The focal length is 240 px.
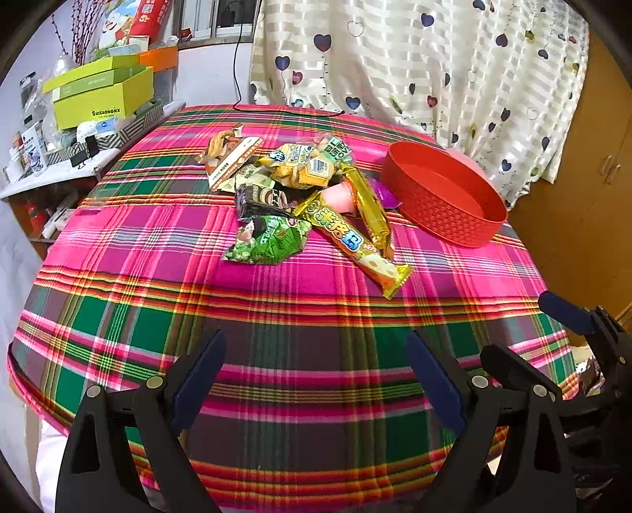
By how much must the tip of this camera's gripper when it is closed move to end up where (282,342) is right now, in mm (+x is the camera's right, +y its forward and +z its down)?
(-24, 46, 24)

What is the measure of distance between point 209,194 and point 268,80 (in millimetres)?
563

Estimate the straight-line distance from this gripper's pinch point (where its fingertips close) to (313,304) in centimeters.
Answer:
7.2

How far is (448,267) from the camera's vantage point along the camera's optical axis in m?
0.26

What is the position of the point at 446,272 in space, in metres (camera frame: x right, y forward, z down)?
(0.153, 0.251, 0.009)

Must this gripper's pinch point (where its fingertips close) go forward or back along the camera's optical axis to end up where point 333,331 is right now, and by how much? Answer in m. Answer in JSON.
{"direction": "forward", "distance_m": 0.059}

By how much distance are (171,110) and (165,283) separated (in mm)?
695

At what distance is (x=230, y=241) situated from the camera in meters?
0.23

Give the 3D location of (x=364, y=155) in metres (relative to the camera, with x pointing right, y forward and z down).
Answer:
(0.093, 0.410, -0.202)

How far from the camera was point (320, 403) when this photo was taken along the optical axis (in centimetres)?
15.1

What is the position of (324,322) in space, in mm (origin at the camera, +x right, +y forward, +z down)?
(8, 193, 46)

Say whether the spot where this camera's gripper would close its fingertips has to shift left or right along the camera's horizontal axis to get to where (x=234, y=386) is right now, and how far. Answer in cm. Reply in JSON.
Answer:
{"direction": "left", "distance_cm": 5.6}

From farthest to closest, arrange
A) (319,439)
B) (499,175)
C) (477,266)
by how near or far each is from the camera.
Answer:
(499,175)
(477,266)
(319,439)

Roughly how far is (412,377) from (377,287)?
0.09m

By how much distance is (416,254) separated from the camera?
0.859 ft

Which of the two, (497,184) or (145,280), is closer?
(145,280)

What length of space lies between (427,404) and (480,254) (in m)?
0.23

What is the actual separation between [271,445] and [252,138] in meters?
0.31

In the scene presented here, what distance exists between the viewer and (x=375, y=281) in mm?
228

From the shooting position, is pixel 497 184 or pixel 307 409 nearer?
pixel 307 409

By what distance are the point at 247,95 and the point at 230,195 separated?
0.59 m

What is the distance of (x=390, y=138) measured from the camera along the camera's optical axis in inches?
20.48

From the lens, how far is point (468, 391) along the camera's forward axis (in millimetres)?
62

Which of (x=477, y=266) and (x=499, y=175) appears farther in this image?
(x=499, y=175)

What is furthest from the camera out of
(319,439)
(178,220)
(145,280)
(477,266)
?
(477,266)

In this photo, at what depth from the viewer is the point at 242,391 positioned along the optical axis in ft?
0.48

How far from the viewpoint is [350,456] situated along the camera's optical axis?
0.13 metres
